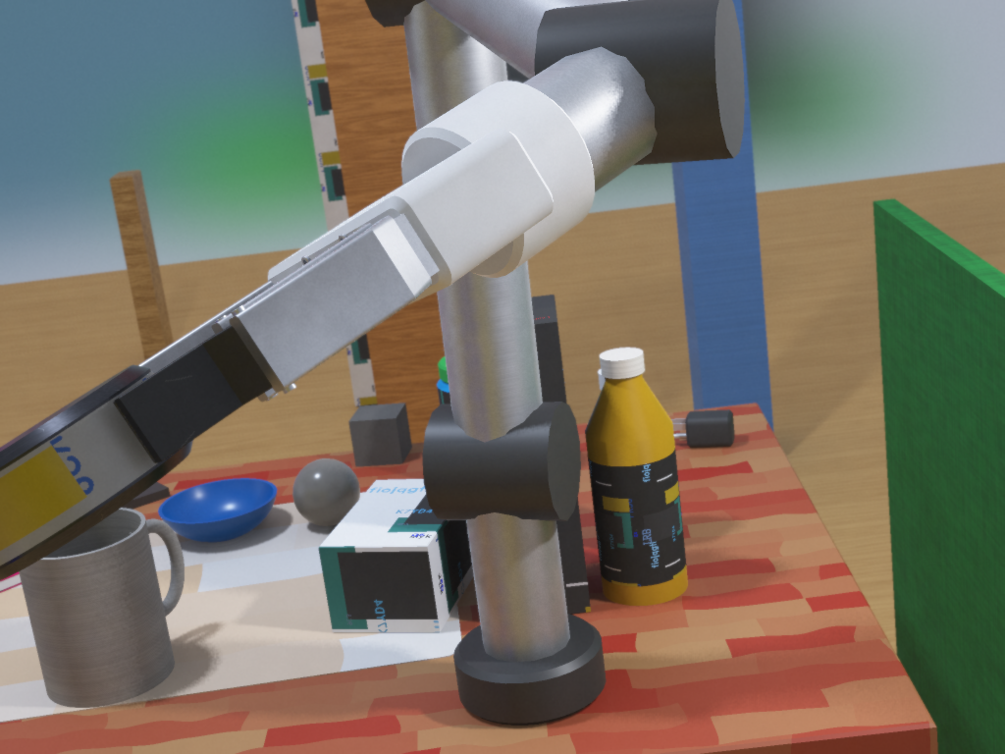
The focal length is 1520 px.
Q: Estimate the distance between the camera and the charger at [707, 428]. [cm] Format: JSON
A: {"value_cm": 134.8}
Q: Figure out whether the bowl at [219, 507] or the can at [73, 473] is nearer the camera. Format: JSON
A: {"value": "can"}
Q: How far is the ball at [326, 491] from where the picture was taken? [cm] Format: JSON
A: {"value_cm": 125.5}
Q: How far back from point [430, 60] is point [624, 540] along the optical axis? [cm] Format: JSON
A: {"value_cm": 21.4}
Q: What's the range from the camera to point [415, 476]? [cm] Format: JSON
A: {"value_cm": 137.9}
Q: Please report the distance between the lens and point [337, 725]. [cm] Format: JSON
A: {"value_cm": 96.0}
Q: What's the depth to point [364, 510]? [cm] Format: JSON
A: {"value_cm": 112.5}
